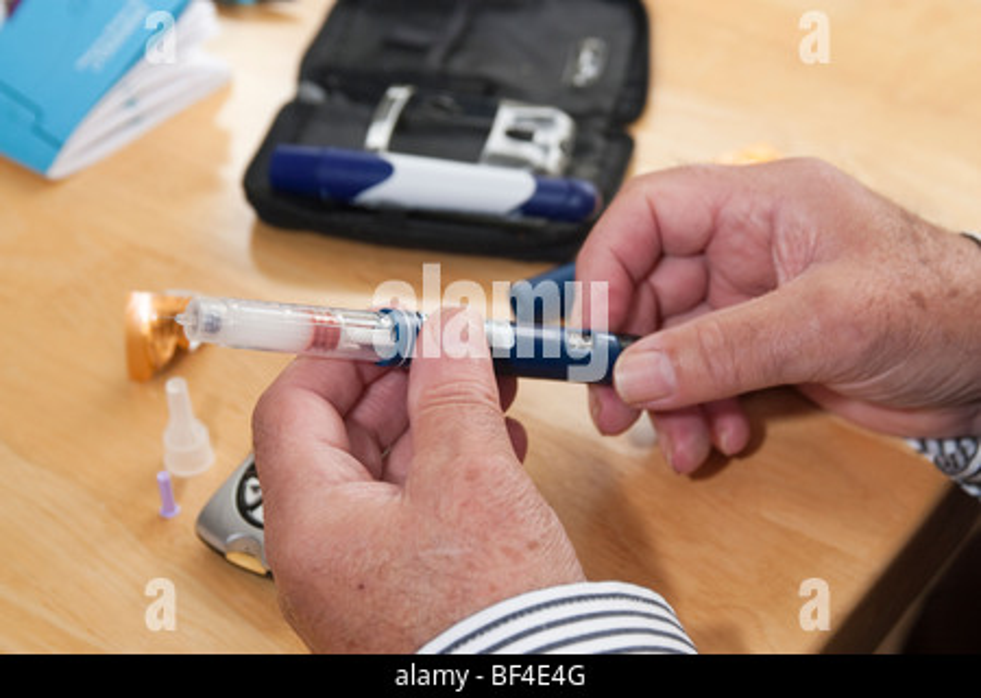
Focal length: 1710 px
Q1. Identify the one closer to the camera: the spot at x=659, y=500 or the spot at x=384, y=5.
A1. spot at x=659, y=500

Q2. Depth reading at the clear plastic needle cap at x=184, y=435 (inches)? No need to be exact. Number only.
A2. 25

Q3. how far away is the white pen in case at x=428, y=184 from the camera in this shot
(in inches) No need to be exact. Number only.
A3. 28

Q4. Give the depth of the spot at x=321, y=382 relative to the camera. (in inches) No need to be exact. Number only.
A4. 24

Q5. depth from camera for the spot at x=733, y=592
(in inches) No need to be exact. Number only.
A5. 24

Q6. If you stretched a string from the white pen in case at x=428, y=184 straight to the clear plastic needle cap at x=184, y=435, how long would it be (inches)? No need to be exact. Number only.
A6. 6

